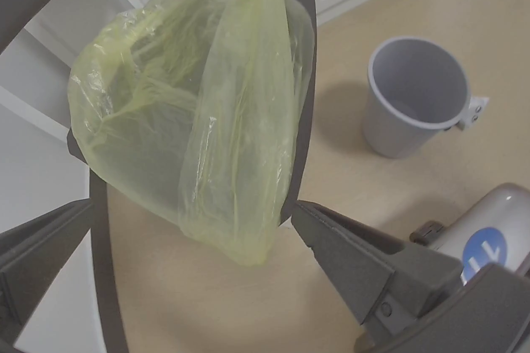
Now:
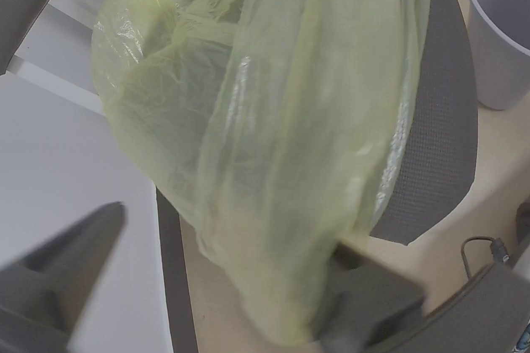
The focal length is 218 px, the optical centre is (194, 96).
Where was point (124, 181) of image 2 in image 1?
[59, 196]
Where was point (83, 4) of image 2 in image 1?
[45, 26]
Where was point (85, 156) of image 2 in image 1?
[25, 169]
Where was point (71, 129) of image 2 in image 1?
[13, 140]
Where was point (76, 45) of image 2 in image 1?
[26, 56]
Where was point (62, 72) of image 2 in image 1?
[10, 82]
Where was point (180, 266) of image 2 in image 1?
[109, 279]
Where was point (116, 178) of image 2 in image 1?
[52, 192]
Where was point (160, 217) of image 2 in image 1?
[92, 232]
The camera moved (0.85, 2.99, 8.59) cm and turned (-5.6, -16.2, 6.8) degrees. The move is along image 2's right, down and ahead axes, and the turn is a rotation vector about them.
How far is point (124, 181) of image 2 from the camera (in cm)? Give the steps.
Match in image 1: (59, 196)
Lens distortion: too large to triangulate
Estimated depth ≈ 63.0 cm
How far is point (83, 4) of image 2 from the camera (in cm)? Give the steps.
Match in image 1: (45, 26)
Lens distortion: too large to triangulate
Estimated depth ≈ 51.0 cm
